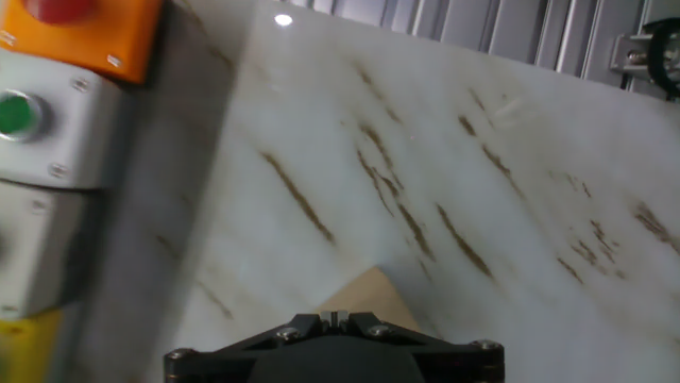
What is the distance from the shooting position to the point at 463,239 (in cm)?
37.2

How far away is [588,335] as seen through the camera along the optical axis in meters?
0.380

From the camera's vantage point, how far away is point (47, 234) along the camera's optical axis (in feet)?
0.892

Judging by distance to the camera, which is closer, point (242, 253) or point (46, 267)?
point (46, 267)

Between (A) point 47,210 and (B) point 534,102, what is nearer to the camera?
(A) point 47,210

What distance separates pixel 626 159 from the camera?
38.5cm

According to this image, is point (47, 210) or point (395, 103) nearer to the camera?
point (47, 210)

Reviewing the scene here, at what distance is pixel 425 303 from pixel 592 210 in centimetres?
15.2

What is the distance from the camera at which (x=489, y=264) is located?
1.226 feet

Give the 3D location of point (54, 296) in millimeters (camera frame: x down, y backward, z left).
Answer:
(67, -295, 177)

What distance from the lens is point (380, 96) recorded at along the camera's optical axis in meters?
0.369

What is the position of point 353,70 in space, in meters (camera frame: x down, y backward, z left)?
(-0.089, -0.368, -0.008)

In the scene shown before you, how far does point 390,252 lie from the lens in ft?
1.205

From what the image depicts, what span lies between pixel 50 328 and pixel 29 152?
0.110 metres

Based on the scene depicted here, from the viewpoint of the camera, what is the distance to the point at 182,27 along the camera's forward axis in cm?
35.8

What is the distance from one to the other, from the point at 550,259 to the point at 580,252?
2.5 centimetres

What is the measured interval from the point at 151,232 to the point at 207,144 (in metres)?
0.076

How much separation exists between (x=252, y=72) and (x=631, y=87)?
0.302 m

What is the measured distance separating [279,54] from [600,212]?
28.0 cm

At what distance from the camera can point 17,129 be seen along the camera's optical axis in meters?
0.268

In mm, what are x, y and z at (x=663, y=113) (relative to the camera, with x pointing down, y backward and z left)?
(-59, -388, -258)
